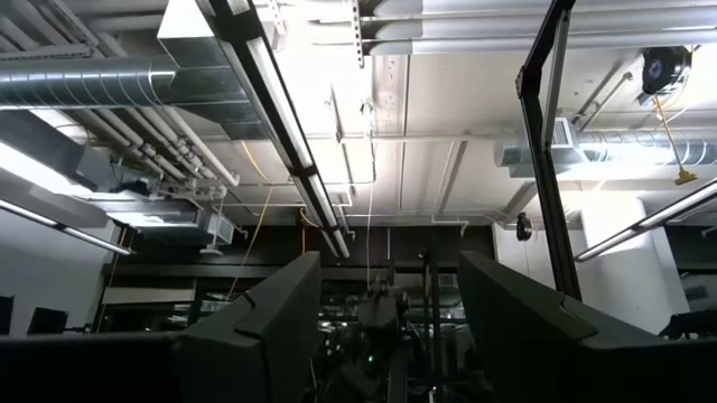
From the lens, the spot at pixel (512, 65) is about 2.39 m away.
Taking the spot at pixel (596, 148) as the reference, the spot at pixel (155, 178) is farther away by 0.72 m.
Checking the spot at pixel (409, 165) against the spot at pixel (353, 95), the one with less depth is the spot at pixel (353, 95).
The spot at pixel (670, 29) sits 1.72 m from the camera.
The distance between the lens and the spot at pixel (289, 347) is 0.07 m.
